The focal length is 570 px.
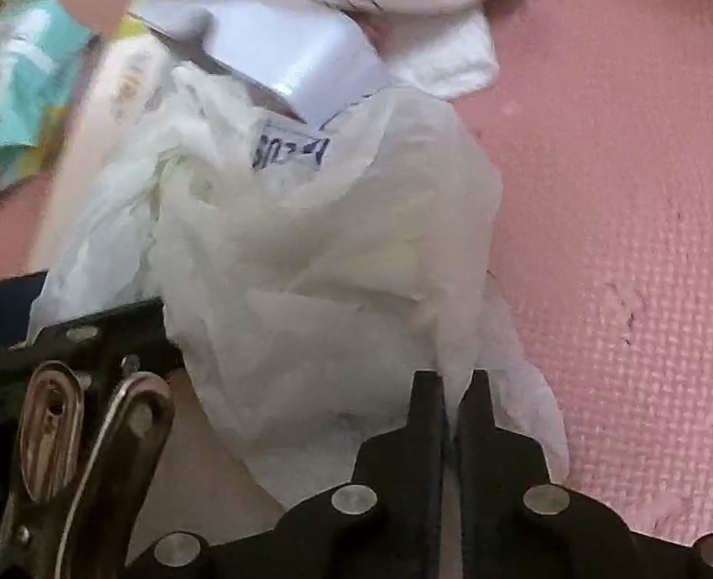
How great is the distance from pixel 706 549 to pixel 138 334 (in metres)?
0.124

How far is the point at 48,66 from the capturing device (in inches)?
12.81

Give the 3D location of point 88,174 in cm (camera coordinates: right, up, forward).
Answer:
(-12.2, 4.8, 23.1)

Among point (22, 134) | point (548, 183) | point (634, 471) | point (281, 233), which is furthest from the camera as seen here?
point (22, 134)

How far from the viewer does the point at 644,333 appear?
16.6 centimetres

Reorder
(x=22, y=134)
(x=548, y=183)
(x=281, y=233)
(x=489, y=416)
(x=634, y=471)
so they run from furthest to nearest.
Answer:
1. (x=22, y=134)
2. (x=548, y=183)
3. (x=634, y=471)
4. (x=281, y=233)
5. (x=489, y=416)

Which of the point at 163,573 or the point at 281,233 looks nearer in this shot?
the point at 163,573

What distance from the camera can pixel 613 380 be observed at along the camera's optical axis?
0.544 ft

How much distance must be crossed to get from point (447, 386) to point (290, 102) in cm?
9.7

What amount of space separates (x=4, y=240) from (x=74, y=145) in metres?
0.153

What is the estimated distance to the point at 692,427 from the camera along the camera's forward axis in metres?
0.151

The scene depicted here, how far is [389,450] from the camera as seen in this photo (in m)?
0.096

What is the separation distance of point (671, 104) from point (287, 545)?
195mm

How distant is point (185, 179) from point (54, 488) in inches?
3.39

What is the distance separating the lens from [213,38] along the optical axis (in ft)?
0.581

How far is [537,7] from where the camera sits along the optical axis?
0.215 m

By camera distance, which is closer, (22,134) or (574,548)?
(574,548)

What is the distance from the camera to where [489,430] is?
9.9 cm

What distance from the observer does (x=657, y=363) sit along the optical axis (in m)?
0.161

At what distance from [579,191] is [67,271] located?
16.8 centimetres

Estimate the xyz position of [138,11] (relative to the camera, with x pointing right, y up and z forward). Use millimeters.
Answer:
(-98, 113, 208)

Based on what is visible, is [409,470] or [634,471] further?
[634,471]

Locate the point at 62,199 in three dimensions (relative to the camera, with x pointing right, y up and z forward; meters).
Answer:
(-0.135, 0.037, 0.231)
